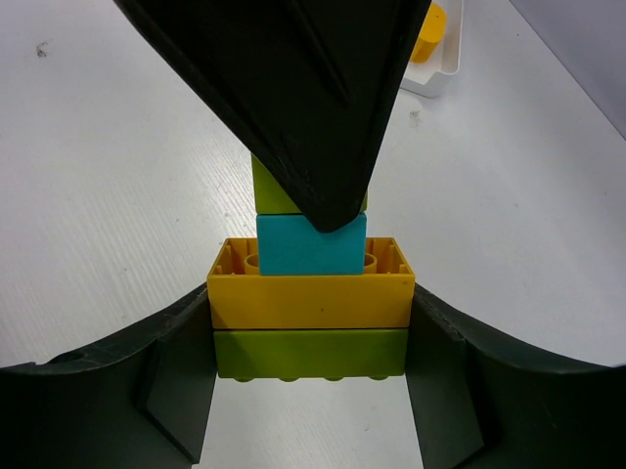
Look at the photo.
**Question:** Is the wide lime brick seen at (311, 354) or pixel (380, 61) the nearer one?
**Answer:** pixel (380, 61)

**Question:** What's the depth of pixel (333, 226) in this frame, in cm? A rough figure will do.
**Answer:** 11

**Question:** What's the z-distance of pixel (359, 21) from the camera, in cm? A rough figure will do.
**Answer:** 8

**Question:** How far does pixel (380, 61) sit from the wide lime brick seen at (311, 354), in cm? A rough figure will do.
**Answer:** 9

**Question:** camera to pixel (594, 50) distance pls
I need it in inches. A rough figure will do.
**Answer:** 19

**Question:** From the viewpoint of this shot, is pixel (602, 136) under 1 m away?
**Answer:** yes

